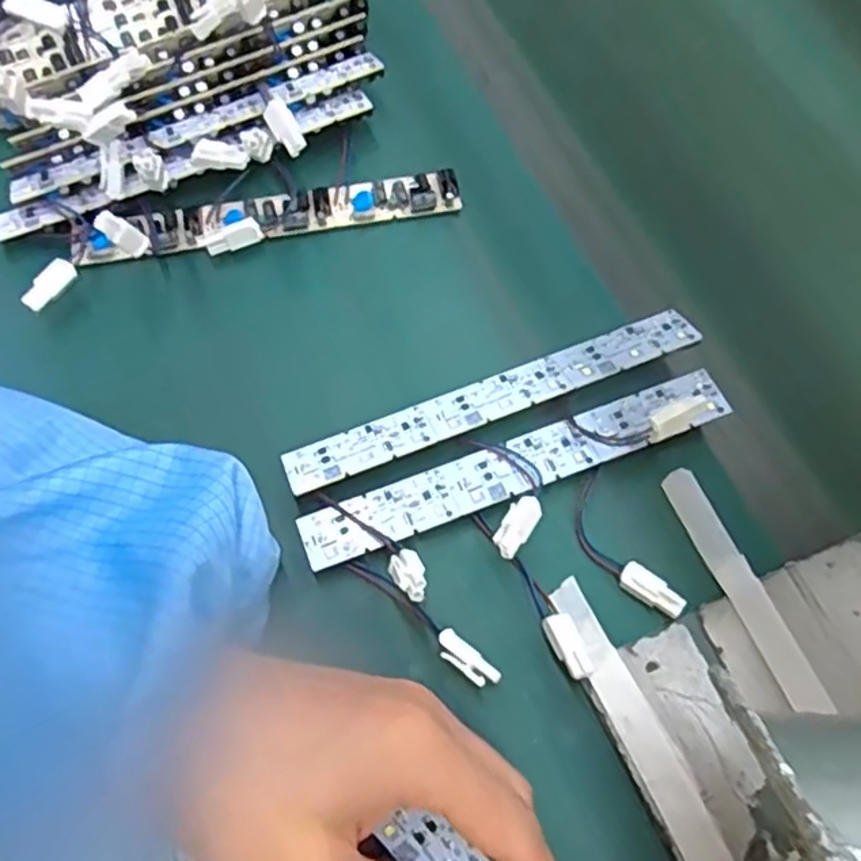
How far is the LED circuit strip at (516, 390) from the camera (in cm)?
34.0
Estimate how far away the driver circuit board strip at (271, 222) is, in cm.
38.4
